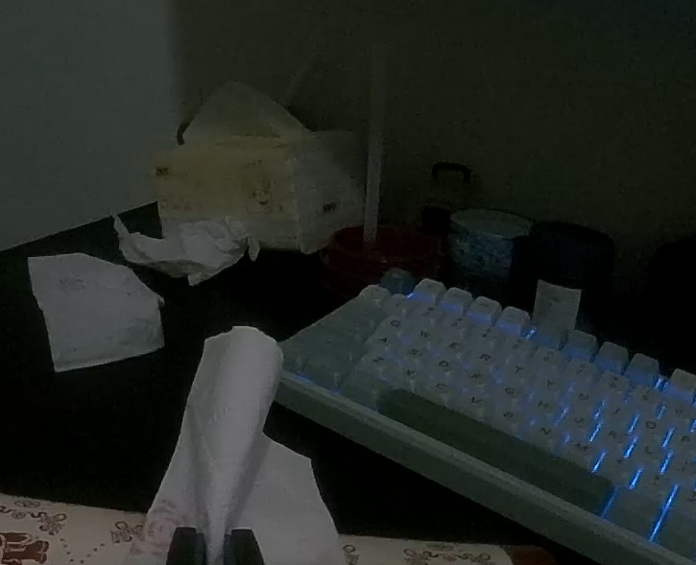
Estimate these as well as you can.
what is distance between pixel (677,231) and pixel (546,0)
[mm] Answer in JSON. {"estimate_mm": 196}
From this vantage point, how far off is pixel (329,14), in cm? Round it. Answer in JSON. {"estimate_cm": 63}
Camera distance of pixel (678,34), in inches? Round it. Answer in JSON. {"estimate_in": 18}
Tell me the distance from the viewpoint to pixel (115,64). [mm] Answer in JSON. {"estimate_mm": 820}
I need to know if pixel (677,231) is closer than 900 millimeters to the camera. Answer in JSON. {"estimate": true}
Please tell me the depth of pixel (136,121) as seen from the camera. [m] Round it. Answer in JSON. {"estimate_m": 0.83}
